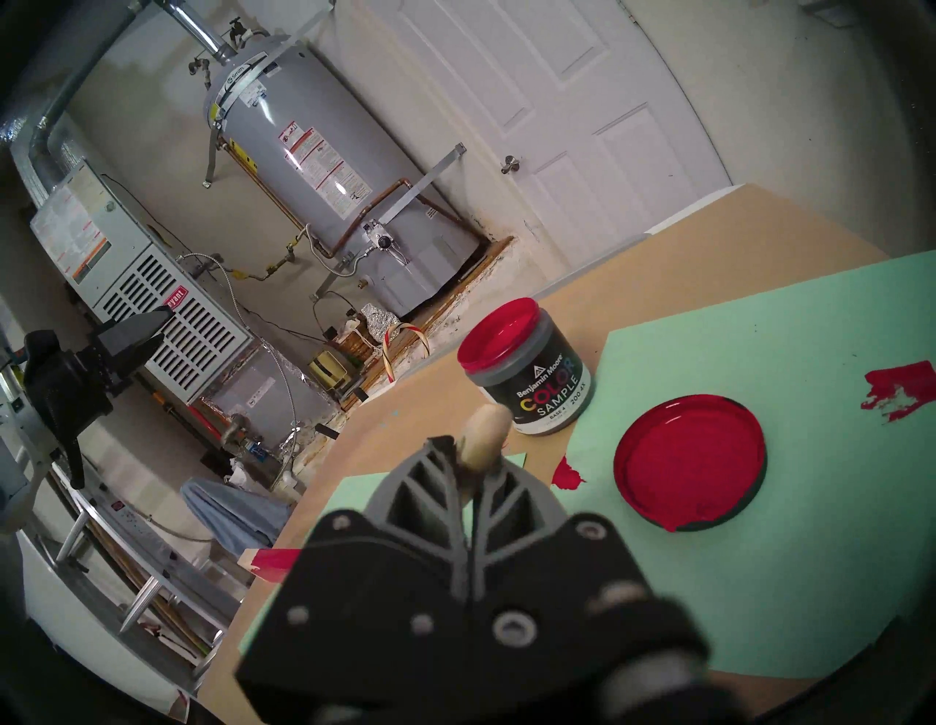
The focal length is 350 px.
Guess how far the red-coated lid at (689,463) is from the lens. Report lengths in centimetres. 15.9 cm
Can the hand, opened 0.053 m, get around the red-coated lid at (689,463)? no
